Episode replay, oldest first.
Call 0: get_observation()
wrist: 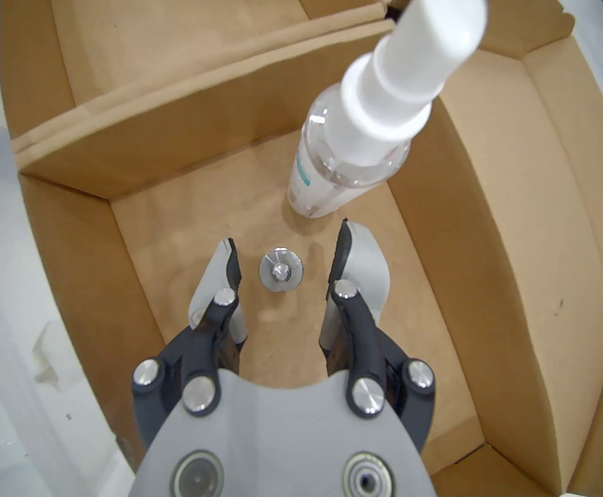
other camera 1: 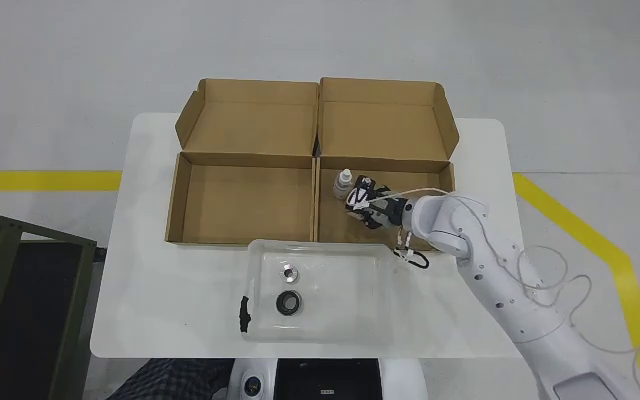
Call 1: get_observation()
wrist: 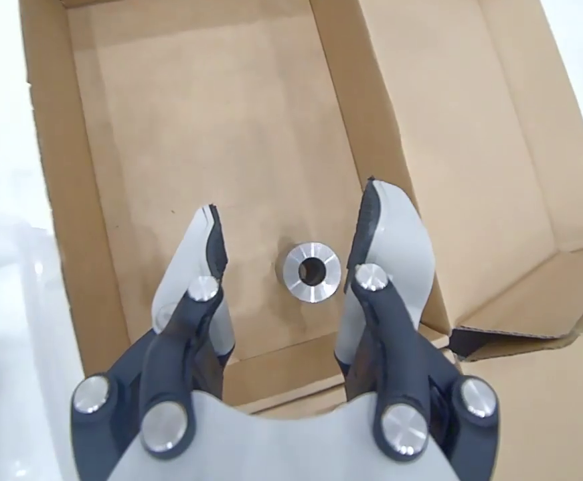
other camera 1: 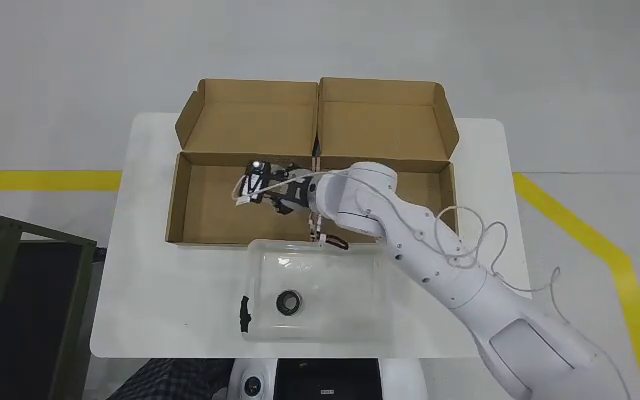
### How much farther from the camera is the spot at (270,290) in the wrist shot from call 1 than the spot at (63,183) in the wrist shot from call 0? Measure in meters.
0.133

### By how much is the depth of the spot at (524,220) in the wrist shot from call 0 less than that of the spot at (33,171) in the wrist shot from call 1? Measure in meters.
0.106

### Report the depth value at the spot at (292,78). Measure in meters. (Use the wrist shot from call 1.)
0.259

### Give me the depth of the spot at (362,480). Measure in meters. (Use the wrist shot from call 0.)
0.044

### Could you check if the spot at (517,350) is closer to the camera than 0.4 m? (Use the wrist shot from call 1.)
Yes.

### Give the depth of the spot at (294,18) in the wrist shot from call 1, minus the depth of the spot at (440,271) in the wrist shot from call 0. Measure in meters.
0.093

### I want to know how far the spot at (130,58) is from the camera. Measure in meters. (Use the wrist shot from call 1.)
0.242

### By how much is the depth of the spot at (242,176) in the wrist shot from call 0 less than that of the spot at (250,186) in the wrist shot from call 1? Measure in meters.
0.082

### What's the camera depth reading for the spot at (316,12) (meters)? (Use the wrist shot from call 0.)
0.167

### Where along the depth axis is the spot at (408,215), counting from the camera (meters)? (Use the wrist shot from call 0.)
0.175

